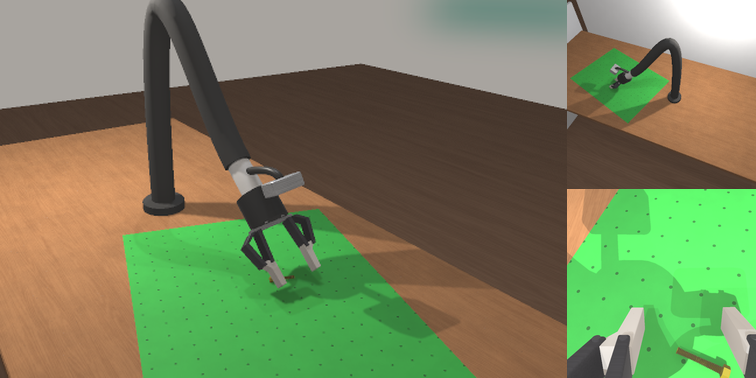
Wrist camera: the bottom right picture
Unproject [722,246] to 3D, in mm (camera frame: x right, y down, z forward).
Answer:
(68, -42, 190)

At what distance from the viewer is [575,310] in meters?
0.178

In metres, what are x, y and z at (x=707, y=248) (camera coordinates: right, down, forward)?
(0.052, -0.039, 0.191)

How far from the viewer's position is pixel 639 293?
0.177 m

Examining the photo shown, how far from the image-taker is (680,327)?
0.510 ft

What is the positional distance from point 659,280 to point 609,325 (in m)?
0.065

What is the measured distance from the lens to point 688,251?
193mm

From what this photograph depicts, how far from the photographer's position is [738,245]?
0.188 metres

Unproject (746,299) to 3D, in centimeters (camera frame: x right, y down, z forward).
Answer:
(8.0, 1.5, 15.9)

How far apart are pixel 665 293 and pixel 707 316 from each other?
0.046 meters

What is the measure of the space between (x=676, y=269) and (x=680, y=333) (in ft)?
0.218

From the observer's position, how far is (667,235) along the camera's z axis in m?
0.208

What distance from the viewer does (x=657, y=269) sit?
187 mm

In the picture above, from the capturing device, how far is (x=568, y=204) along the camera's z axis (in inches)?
10.24

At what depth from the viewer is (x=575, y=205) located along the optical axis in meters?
0.257
